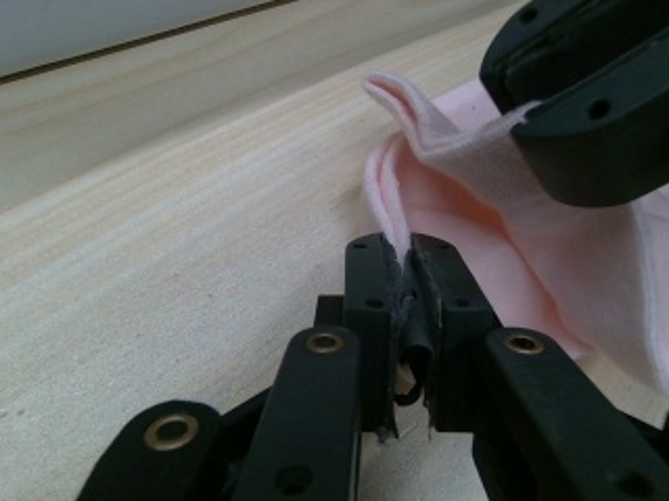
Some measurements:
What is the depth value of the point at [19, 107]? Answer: 13 cm or so.
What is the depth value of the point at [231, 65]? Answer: 16 cm or so.
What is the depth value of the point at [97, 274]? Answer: 11 cm or so.
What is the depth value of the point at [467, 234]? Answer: 11 cm or so.
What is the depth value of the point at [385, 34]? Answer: 18 cm or so.
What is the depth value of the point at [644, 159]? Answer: 6 cm or so.
